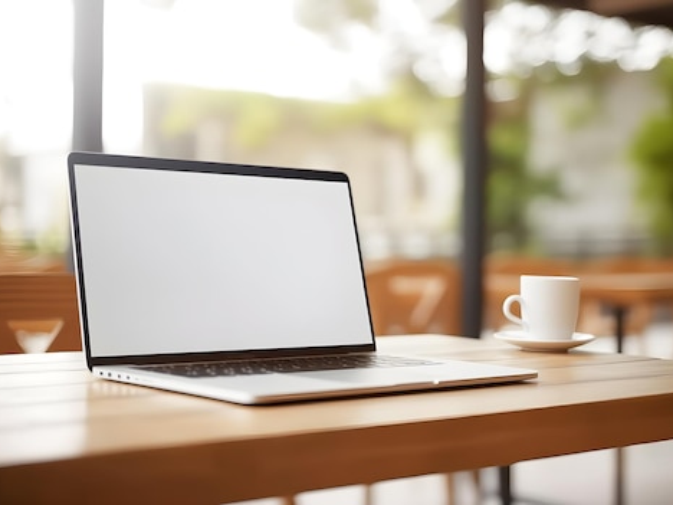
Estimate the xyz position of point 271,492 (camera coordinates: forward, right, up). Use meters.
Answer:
(0.66, -0.04, -0.16)

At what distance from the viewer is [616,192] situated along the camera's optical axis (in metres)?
10.1

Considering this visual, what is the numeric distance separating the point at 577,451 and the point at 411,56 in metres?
6.70

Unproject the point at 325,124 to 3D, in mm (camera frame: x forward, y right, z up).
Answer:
(8431, -92, 1094)

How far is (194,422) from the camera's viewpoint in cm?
71

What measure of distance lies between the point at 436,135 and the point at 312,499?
5.94 m

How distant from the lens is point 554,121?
9.41m

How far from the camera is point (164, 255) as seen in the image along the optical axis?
1.04m

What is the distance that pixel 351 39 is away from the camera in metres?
6.55

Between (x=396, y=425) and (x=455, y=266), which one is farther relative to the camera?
(x=455, y=266)

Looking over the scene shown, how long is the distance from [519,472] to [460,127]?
118 centimetres

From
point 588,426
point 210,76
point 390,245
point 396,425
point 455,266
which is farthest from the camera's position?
point 390,245

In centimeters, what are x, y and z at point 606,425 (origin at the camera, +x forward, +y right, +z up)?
(85, 23, -15)

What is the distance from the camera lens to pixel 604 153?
10.0m

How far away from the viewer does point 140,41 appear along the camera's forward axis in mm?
3301

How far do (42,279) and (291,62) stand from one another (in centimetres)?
408

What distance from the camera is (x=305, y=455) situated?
2.21ft

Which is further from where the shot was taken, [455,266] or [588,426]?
[455,266]

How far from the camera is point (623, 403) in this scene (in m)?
0.87

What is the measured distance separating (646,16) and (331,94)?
3.46 meters

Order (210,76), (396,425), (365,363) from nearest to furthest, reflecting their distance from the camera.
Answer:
(396,425), (365,363), (210,76)

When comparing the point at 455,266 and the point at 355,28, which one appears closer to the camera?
the point at 455,266
